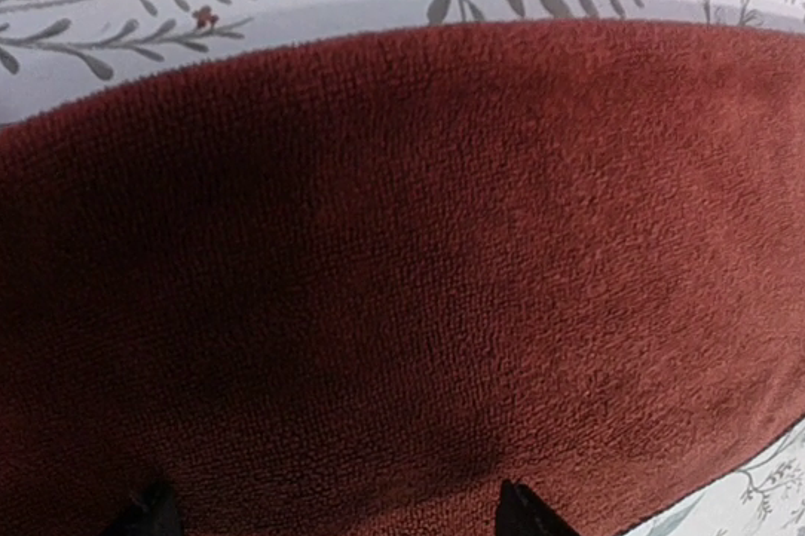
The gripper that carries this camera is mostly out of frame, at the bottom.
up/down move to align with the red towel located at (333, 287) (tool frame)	0.05 meters up
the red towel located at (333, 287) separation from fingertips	0.05 meters
